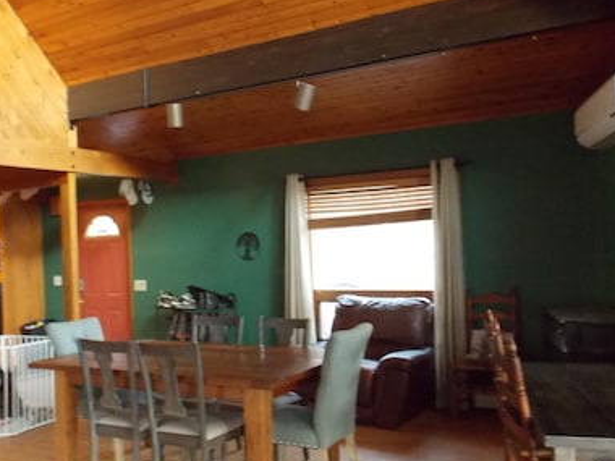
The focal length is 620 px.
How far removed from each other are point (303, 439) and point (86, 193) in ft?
16.8

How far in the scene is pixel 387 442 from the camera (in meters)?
4.48

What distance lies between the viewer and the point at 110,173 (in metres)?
5.87

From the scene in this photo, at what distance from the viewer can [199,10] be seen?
449cm

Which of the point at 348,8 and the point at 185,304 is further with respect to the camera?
the point at 185,304

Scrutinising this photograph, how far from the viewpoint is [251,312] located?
21.2ft

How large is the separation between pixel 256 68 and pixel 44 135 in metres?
2.04

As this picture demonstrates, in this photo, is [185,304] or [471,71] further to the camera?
[185,304]

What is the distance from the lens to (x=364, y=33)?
4.20m

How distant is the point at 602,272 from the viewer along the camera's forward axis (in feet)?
17.0

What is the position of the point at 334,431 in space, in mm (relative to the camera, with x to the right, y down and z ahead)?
(136, 1070, 3339)

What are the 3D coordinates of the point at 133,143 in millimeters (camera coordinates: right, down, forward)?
(-1833, -917, 6442)

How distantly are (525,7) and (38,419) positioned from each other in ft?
15.4

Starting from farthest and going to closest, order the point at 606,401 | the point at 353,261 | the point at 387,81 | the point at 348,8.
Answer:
the point at 353,261 → the point at 387,81 → the point at 348,8 → the point at 606,401

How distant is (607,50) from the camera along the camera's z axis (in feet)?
14.7

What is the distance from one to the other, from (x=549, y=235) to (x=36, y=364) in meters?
4.08

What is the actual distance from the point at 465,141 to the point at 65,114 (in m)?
3.55

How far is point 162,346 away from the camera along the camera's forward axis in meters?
3.20

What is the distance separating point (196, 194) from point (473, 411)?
352 cm

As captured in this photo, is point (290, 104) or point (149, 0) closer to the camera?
point (149, 0)

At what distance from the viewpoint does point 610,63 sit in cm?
461

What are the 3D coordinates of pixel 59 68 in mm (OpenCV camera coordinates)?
(-2202, -1432, 5382)

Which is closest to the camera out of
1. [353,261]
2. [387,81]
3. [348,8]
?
[348,8]
